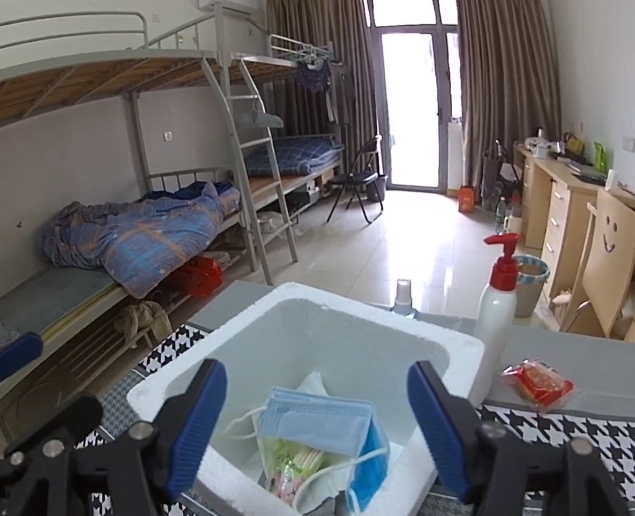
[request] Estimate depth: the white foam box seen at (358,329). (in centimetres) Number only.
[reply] 24.4
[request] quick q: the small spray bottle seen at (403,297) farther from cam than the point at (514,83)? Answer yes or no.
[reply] no
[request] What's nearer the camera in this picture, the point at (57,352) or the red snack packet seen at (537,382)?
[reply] red snack packet seen at (537,382)
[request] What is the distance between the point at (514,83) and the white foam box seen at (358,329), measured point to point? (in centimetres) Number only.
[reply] 376.3
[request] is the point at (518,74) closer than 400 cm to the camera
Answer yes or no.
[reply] yes
